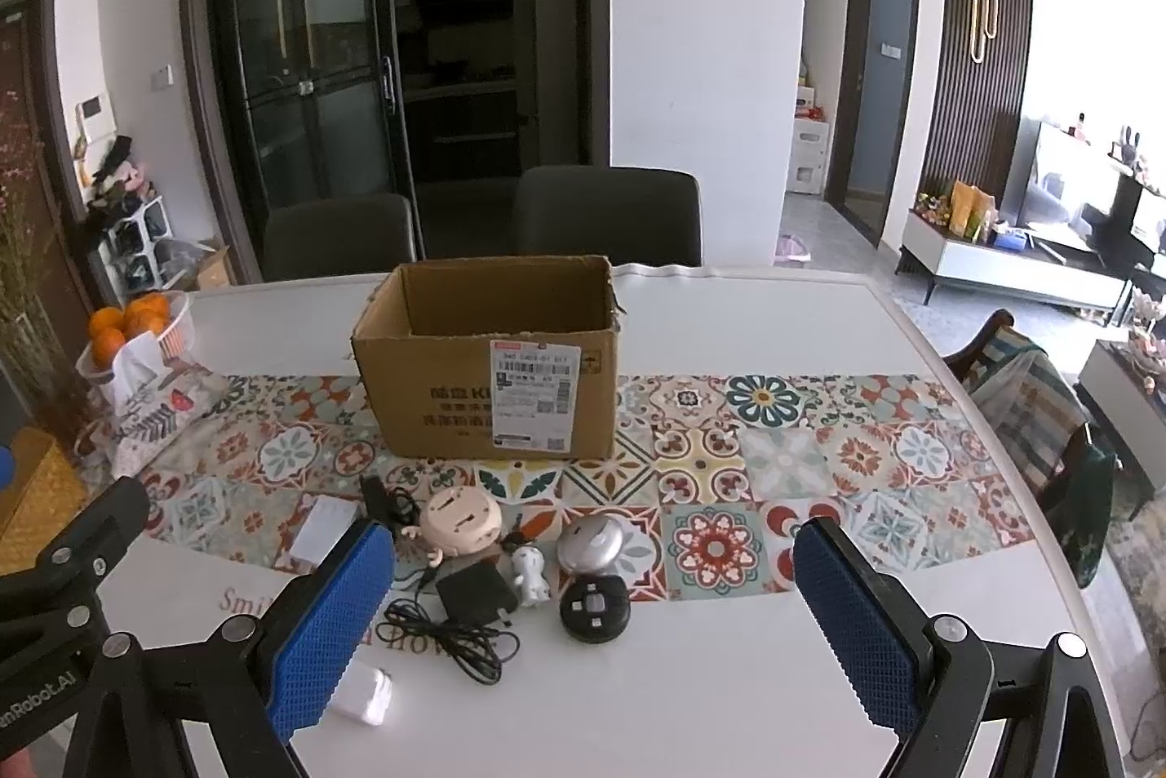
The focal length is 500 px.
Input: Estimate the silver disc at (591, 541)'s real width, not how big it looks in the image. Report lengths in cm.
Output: about 4.9 centimeters
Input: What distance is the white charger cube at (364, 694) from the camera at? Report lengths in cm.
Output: about 28.4 centimeters
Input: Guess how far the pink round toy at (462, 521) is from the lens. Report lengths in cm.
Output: about 40.5 centimeters
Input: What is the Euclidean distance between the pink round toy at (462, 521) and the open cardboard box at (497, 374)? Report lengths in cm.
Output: about 12.9 centimeters
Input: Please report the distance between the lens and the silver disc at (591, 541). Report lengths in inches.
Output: about 15.6 inches
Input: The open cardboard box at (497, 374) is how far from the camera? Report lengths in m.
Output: about 0.428 meters
